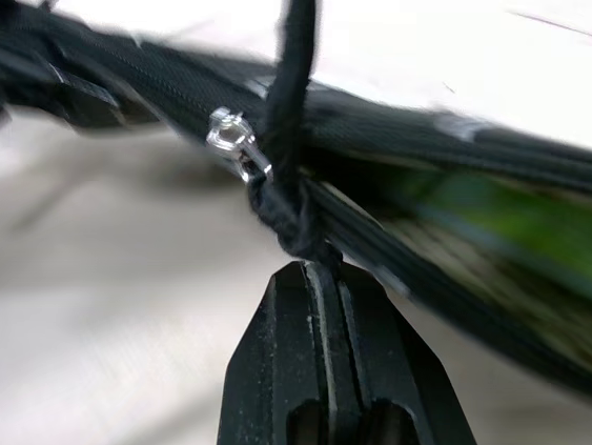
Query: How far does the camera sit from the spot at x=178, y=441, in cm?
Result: 12.6
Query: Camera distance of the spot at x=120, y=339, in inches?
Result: 6.0
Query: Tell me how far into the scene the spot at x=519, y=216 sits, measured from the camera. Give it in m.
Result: 0.087
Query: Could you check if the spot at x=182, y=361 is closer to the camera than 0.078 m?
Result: No
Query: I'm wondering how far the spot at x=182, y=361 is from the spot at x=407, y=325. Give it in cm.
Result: 9.8
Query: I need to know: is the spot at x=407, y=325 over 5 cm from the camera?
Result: Yes
